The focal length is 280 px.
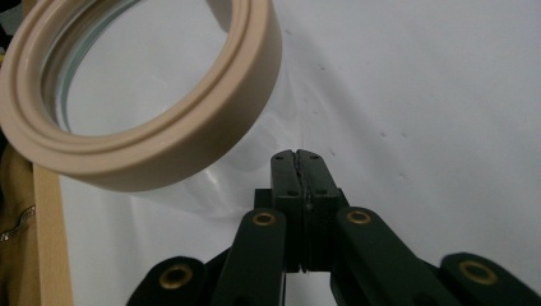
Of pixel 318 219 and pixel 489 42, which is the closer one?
pixel 318 219

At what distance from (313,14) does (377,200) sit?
0.409 ft

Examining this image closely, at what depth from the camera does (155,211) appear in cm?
15.7

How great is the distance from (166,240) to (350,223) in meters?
0.12

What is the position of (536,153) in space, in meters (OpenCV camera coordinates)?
(0.125, 0.000, 0.129)

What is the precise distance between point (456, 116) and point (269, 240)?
0.13 meters

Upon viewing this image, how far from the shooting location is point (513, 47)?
5.81 inches

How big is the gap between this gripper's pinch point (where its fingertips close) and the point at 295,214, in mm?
37

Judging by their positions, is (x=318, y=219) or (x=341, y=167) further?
(x=341, y=167)

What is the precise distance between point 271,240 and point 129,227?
126 mm

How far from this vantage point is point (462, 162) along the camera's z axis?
134mm

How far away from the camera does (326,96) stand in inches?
6.29

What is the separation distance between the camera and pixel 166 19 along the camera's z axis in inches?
8.16

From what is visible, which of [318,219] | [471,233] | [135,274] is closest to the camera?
[318,219]

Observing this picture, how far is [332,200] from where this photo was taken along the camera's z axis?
0.247 ft

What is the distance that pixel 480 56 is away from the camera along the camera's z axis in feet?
0.49

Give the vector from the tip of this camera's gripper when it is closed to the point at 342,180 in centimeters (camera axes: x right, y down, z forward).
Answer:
(2.8, 0.8, 3.0)

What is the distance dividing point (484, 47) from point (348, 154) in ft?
0.32

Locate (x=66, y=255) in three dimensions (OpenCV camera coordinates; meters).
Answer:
(-0.118, 0.060, 0.159)

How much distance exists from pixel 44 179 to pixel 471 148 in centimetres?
25.5

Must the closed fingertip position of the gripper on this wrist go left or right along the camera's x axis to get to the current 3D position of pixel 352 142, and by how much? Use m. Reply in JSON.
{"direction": "right", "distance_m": 0.035}

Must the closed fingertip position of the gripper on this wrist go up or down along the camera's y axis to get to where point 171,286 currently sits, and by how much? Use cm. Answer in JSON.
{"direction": "down", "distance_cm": 1.9}

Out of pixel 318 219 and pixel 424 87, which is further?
pixel 424 87

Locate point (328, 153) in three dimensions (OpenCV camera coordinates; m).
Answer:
(0.031, 0.001, 0.149)

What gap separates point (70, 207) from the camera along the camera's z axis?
6.65 inches

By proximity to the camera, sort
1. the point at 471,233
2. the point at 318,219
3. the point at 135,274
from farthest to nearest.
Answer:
the point at 135,274 → the point at 471,233 → the point at 318,219

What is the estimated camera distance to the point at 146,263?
148 millimetres
